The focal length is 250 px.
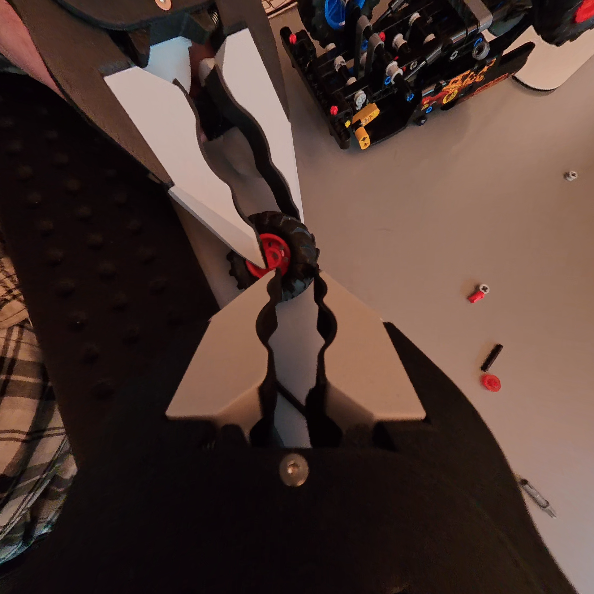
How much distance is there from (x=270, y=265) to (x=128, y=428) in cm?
10.8

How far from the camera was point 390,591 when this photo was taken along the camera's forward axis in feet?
0.120

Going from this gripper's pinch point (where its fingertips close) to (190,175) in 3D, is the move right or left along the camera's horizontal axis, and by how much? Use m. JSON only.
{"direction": "left", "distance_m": 0.050}

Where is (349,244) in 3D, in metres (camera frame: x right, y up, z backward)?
(0.041, 0.041, -0.191)

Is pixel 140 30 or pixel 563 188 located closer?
pixel 140 30

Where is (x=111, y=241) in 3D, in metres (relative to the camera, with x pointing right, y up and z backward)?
(-0.117, 0.035, -0.157)

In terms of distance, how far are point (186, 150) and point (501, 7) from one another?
210 millimetres

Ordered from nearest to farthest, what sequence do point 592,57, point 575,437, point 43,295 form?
point 43,295 → point 575,437 → point 592,57

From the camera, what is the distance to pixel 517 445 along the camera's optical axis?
0.165m

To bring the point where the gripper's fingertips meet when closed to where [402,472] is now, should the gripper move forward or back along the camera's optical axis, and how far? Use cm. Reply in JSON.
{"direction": "back", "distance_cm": 10.3}

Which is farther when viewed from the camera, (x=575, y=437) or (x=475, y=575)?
(x=575, y=437)

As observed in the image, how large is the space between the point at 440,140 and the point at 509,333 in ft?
0.565

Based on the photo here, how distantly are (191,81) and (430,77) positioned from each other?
0.557ft

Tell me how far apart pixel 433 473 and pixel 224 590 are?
0.133 ft

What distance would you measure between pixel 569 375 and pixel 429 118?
0.235 meters

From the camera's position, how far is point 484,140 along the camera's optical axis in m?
0.224

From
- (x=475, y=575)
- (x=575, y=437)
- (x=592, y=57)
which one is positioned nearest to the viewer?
(x=475, y=575)

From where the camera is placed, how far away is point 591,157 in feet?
0.748

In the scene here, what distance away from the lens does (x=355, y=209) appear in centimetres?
19.9

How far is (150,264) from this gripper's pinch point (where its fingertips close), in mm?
93

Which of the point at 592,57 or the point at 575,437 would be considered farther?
the point at 592,57

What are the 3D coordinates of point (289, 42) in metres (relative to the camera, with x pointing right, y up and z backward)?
(-0.005, 0.177, -0.173)

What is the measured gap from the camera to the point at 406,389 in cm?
7.0

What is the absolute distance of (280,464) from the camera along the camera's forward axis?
0.165 feet

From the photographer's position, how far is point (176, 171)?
0.112 metres

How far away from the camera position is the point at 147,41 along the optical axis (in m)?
0.097

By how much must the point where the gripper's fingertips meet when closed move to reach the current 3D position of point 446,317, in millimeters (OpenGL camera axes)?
(109, -30, -31)
